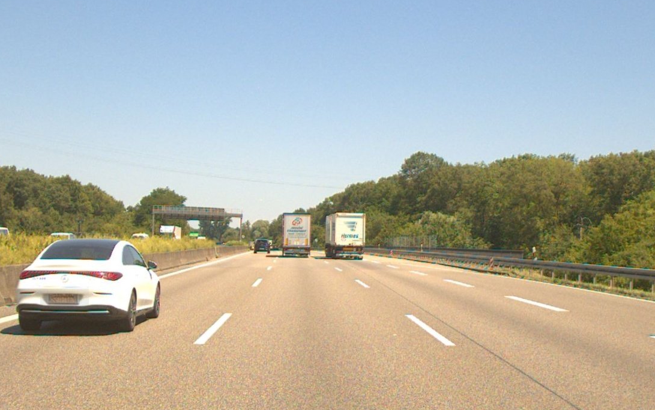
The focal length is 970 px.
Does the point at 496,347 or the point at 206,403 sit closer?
the point at 206,403

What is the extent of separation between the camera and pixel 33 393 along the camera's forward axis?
9.68 meters

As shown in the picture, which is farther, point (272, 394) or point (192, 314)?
point (192, 314)

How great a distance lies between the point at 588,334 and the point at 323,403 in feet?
28.4

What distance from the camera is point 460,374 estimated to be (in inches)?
442

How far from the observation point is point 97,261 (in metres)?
14.0

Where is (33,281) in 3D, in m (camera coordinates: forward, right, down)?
(13.03, -3.94, 0.98)

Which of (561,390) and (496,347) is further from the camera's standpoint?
(496,347)

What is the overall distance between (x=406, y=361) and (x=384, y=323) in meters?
5.80

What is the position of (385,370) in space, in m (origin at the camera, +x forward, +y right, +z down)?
(11.53, 0.69, 1.89)

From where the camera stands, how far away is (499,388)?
1015cm

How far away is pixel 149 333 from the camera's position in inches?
620

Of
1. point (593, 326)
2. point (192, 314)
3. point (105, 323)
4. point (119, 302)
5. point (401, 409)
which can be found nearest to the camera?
point (401, 409)

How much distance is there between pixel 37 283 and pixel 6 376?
97.3 inches

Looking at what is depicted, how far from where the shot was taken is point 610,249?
1603 inches

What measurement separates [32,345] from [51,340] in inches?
26.7

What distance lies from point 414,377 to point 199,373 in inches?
97.8

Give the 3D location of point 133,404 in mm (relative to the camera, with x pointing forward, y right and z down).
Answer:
(9017, -1811, 1778)

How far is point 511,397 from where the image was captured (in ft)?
31.7

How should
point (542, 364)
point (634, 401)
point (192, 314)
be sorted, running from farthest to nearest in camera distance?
1. point (192, 314)
2. point (542, 364)
3. point (634, 401)

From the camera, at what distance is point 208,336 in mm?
15287

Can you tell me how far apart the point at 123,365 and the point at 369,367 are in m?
3.00

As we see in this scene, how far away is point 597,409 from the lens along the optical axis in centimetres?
901
